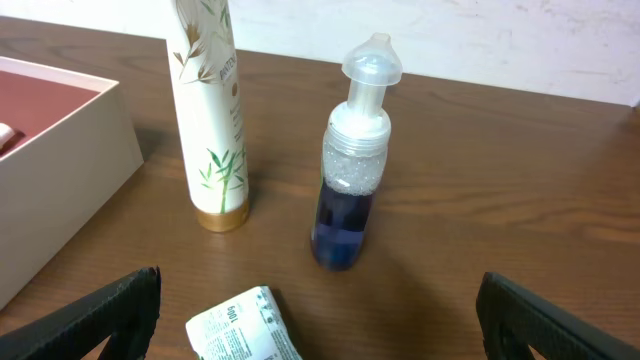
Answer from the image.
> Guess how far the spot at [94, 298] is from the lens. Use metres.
0.073 m
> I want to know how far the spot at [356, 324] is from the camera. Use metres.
0.239 m
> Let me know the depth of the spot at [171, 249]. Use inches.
10.6 in
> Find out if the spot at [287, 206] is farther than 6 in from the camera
yep
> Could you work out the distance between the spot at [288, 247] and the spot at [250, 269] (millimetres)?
38 mm
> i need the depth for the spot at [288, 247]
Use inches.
11.1 in
